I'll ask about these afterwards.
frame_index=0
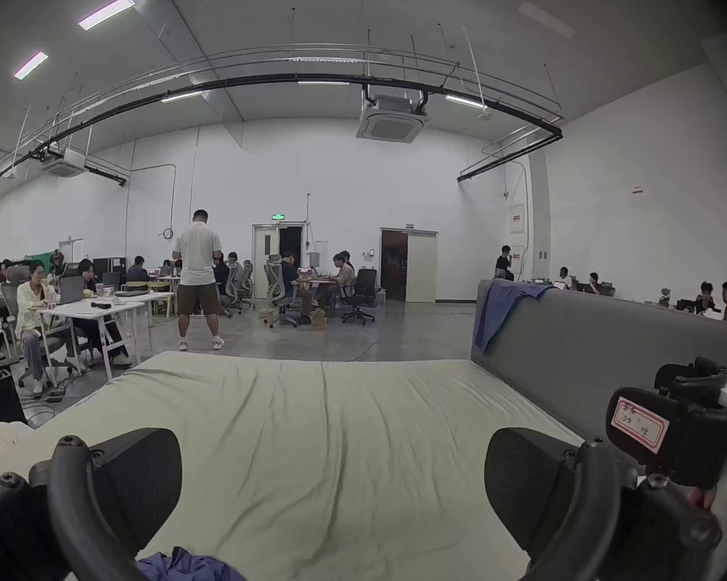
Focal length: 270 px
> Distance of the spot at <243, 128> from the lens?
6.48 meters
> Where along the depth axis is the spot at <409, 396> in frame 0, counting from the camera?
1.15 meters
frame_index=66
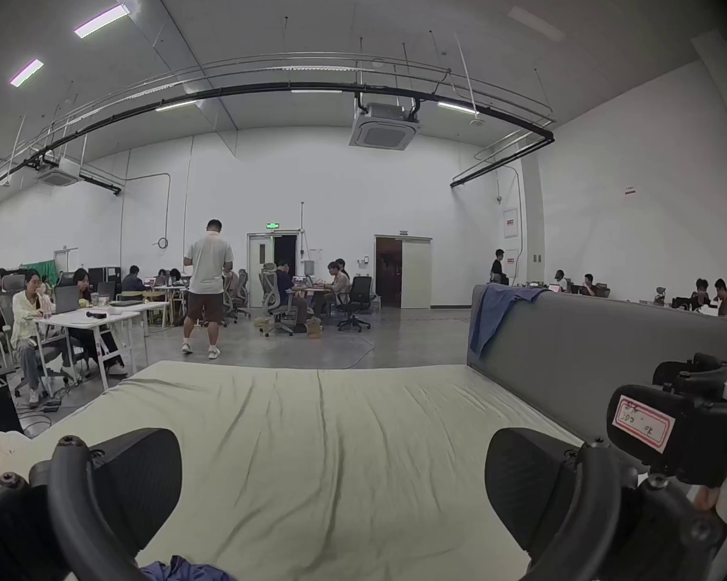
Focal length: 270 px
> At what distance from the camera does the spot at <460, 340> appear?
4.32 meters
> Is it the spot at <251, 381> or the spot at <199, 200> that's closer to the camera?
the spot at <251, 381>
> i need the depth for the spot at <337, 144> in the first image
7.03 meters
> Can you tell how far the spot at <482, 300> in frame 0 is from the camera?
1.52 meters
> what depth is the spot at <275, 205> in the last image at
6.98 meters
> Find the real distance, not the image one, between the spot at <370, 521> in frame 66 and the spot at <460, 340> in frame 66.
4.16 meters
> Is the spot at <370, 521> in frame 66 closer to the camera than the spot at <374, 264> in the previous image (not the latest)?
yes
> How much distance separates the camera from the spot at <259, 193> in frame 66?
6.88 meters
